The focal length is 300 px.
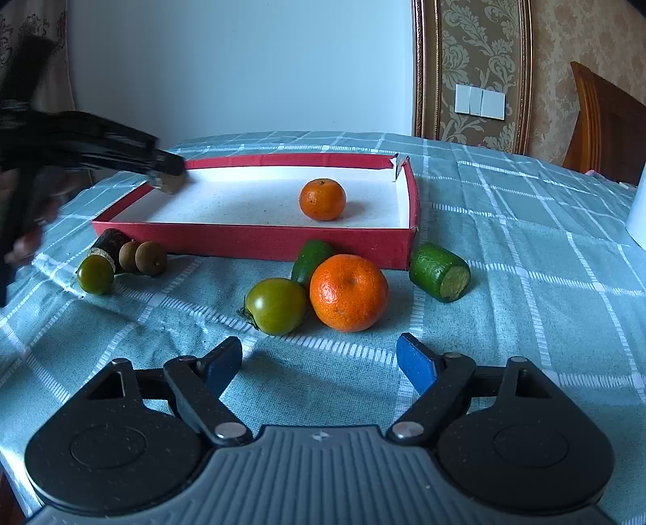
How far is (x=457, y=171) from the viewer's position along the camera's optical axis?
0.41 metres

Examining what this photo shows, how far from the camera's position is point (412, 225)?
21.2cm

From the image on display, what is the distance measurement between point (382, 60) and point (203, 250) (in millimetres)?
816

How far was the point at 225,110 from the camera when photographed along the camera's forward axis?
82.8 centimetres

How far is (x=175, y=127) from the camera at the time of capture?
855 mm

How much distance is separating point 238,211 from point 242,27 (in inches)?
30.57

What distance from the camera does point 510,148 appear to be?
2.501 ft

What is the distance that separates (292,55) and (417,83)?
0.37 metres

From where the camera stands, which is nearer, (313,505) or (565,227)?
(313,505)

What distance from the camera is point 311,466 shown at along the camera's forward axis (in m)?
0.05

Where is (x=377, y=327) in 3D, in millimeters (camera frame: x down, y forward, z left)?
(34, 172, -33)

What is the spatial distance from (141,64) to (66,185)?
0.54 metres

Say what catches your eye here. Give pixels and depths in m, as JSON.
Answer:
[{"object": "small green tomato", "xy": [95, 275], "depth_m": 0.194}]

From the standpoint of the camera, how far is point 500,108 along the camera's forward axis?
69.3 centimetres

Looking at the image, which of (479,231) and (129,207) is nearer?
(479,231)

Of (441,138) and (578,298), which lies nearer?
(578,298)

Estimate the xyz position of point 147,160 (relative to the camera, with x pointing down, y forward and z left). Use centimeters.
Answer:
(-7.7, 17.8, 12.2)

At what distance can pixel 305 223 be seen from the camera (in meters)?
0.28
